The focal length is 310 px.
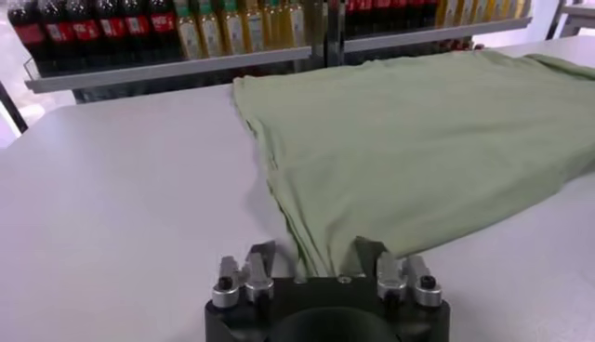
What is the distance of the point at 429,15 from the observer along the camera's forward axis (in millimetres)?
1181

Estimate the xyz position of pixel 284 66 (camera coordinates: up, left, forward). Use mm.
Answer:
(442, 64, 1256)

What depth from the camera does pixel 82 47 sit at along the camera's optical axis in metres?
0.91

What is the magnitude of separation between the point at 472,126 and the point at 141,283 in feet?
1.33

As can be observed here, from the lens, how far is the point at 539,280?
0.727ft

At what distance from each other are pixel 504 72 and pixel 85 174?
69.4 centimetres

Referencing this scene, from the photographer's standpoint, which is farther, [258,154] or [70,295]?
[258,154]

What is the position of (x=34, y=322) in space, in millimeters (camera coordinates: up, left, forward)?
(-102, 183, 209)

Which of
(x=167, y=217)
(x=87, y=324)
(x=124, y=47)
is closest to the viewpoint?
(x=87, y=324)

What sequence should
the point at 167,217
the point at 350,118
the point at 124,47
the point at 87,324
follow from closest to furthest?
1. the point at 87,324
2. the point at 167,217
3. the point at 350,118
4. the point at 124,47

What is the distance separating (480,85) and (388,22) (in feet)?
2.50

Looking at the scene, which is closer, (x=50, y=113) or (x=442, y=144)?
(x=442, y=144)

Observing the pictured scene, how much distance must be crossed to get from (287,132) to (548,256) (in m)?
0.30

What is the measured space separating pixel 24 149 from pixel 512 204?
23.23 inches

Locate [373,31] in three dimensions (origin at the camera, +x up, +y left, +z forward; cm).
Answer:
(54.0, -27.6, 115.1)

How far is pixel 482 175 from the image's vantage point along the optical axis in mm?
312

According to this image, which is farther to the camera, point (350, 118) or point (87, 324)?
point (350, 118)

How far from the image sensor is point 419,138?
1.235 ft

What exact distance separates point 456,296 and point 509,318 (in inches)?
1.30

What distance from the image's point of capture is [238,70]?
118.3 cm

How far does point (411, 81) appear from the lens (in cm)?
53.6

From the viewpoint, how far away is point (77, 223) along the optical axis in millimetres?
287

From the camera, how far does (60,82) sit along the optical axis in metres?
0.92
